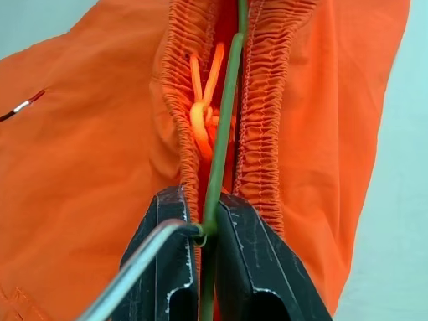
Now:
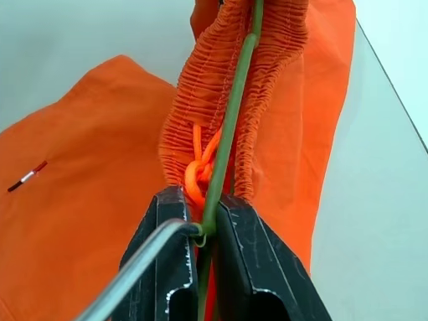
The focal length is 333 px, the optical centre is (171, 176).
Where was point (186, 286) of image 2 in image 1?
on the gripper
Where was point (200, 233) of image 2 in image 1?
on the gripper
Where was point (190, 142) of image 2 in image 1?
moved
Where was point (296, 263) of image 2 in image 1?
on the gripper
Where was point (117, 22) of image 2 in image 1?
out of view
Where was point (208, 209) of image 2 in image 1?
on the gripper
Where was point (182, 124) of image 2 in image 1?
moved
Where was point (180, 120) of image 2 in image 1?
moved
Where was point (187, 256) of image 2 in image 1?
on the gripper
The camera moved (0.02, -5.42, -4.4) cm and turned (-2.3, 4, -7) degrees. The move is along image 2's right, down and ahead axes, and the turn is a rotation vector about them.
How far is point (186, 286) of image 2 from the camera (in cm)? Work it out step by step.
In image 1: it moves with the camera, so can't triangulate
Depth by eye: about 6.0 cm
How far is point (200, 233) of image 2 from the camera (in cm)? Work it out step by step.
In image 1: it moves with the camera, so can't triangulate
Depth by eye: about 7.8 cm
